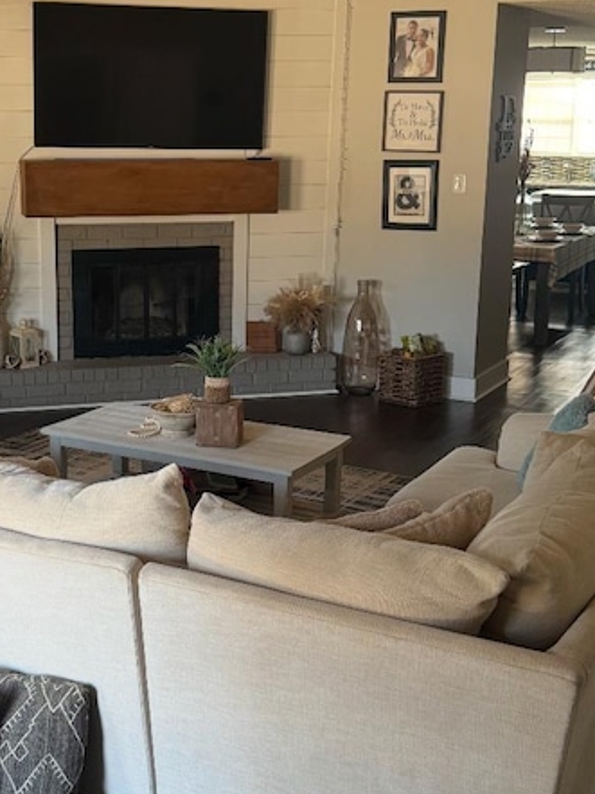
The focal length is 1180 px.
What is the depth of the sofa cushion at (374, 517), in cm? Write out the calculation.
Opposite edges: (330, 523), (417, 502)
Real size ≈ 22.2 cm
Size in the image = sqrt((417 - 330)^2 + (523 - 502)^2) = 89 px
Depth = focal length * real size / size in the image = 1180 * 22.2 / 89 = 294.3 cm
